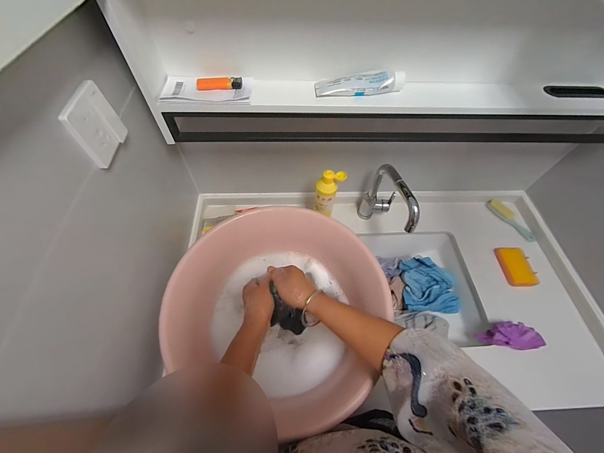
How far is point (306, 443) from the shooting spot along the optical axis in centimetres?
37.3

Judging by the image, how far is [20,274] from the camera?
11.09 inches

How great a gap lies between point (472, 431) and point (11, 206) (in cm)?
52.6

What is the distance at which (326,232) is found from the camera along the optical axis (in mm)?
613

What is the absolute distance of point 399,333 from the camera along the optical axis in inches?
15.01

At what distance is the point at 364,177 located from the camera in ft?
2.587

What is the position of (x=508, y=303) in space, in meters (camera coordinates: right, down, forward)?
(0.585, 0.217, 0.744)

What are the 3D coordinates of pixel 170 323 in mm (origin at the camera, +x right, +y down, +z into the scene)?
(-238, 176, 476)

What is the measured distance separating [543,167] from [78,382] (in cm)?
113.0

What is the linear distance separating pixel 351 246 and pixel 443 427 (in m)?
0.346

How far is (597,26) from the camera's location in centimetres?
37.7

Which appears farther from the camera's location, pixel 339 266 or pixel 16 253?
pixel 339 266

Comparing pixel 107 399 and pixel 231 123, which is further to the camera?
pixel 231 123

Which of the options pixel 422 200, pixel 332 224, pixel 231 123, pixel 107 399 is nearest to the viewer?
pixel 107 399

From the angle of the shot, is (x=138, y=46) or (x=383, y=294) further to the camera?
(x=383, y=294)

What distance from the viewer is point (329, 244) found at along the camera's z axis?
62.7 cm

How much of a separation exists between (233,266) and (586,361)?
35.62 inches

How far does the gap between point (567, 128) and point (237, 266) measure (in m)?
0.912

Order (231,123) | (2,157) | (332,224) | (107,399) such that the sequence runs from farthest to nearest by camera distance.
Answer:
(231,123) → (332,224) → (107,399) → (2,157)

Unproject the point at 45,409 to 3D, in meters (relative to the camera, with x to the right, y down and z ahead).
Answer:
(-0.291, 0.208, 0.298)

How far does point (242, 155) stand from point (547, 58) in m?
0.751

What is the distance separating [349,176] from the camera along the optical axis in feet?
2.652

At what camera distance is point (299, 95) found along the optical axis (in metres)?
0.494
